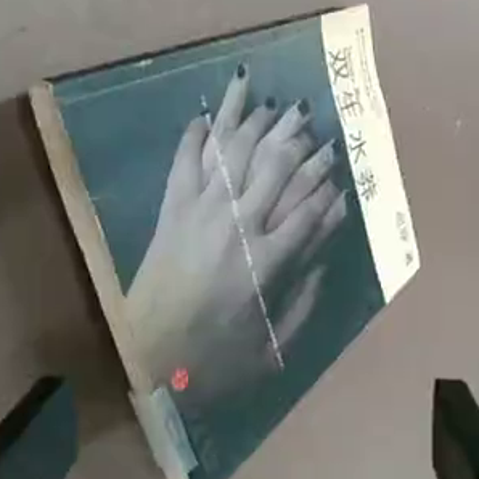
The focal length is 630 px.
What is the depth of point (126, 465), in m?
0.25
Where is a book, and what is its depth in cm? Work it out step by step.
Location: (229, 177)
Edges: (196, 43), (288, 410)
Apparent size = √((288 - 196)² + (410 - 43)²) = 378 px
Actual size ≈ 16.1 cm
Depth = focal length · actual size / apparent size = 630 · 16.1 / 378 = 26.8 cm
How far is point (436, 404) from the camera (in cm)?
13.3
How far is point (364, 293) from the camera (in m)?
0.33
